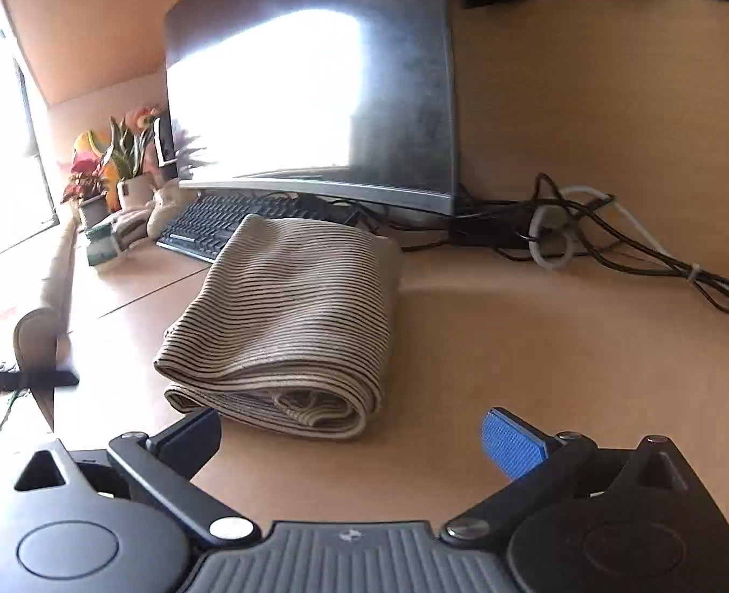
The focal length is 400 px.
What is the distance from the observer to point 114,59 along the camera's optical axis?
0.99 meters

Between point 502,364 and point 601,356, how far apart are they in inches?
3.54

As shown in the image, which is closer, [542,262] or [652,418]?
[652,418]

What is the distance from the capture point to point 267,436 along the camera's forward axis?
0.885 ft

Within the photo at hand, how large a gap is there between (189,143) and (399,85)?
1.771ft

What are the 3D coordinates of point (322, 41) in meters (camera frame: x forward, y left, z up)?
(0.399, 0.044, 0.287)

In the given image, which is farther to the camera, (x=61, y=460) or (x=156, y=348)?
(x=156, y=348)

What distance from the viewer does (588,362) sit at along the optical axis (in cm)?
29.7

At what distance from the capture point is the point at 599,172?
0.40 m

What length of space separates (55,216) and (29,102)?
2.675ft

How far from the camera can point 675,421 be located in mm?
222

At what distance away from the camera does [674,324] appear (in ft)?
1.05

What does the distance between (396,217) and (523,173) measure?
0.19 m

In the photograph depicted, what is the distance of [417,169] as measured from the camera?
1.196 ft

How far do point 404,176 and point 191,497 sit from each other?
35.5cm

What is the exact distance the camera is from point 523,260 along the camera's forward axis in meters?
0.47

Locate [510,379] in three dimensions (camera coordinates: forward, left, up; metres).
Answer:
(0.295, -0.111, -0.062)

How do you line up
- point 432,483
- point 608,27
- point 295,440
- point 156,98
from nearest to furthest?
point 432,483, point 295,440, point 608,27, point 156,98

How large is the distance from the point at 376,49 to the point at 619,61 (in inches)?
10.31

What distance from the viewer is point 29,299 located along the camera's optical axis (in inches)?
18.73

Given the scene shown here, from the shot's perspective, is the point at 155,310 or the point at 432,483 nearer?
the point at 432,483

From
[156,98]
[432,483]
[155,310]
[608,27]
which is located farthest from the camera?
[156,98]

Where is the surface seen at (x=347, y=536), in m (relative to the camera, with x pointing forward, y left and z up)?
(0.054, 0.002, -0.036)
